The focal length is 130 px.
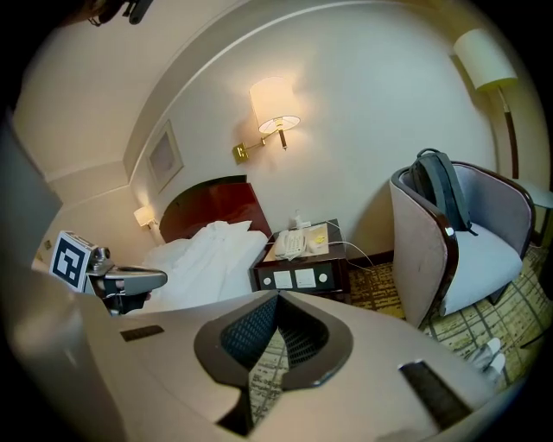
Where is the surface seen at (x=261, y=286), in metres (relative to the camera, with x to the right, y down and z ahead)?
(-0.082, 0.339, 0.683)

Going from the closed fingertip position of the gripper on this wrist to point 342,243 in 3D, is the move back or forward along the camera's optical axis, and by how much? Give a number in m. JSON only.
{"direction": "forward", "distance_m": 0.483}

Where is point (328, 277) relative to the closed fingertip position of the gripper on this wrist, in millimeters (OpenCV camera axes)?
(238, 178, 424)

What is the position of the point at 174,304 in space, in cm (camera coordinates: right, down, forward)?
(-40.1, 31.4, 39.3)

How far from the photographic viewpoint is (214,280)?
52.9cm

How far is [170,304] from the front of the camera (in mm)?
387

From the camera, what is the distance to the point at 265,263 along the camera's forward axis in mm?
696

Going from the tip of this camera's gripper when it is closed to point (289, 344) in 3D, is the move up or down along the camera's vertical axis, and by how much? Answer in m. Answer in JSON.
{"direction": "down", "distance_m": 0.044}

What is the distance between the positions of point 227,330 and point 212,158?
1.25 meters

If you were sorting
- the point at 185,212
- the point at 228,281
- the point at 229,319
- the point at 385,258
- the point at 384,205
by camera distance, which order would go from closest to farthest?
the point at 229,319
the point at 228,281
the point at 384,205
the point at 385,258
the point at 185,212

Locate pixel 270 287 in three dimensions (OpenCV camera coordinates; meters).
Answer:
(-0.033, 0.336, 0.657)

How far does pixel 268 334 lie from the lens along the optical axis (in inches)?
3.40

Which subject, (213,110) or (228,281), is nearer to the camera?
(228,281)

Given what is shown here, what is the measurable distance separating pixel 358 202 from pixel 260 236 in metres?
0.76

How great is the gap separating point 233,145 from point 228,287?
98.3 centimetres

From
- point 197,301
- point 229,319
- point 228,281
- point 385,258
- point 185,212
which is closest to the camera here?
point 229,319

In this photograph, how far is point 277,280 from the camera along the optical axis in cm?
63.5

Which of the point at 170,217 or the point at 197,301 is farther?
the point at 170,217

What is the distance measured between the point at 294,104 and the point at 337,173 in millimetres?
486

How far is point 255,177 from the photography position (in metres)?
0.96

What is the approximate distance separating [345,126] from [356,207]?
21.24 inches

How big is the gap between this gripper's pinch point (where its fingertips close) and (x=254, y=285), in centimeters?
67.4

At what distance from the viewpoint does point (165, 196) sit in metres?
1.42

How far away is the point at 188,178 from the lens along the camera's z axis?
45.84 inches

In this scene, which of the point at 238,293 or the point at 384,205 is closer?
the point at 238,293

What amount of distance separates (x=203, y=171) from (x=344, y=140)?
117.4 centimetres

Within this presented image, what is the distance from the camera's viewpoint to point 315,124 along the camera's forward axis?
69.2 centimetres
